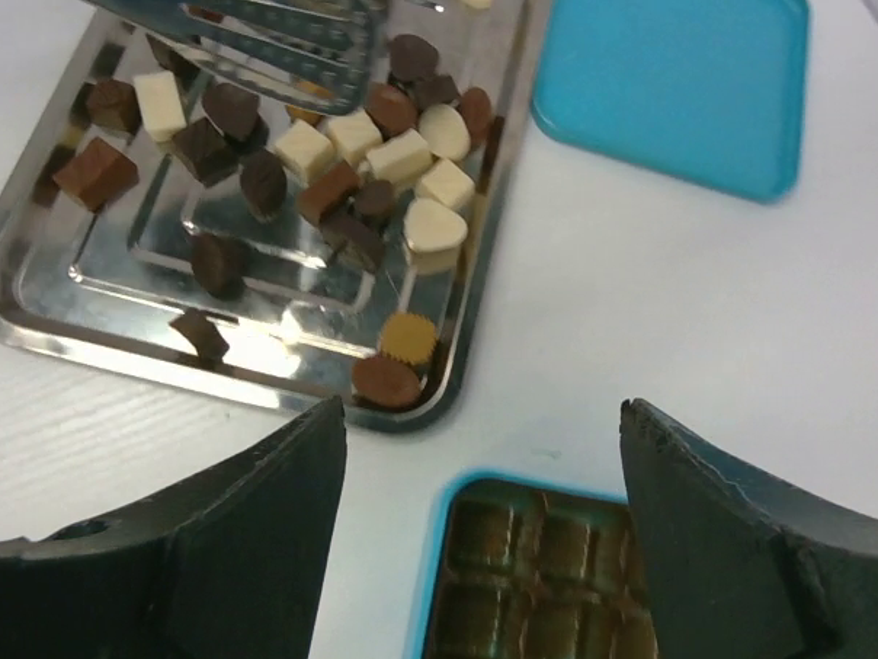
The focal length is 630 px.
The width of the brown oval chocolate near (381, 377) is 2.4 cm.
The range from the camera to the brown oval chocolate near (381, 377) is 32.8 cm.
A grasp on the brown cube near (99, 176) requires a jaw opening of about 3.4 cm.
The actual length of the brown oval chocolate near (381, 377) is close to 3.7 cm.
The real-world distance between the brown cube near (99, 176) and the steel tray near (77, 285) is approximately 5.9 cm.
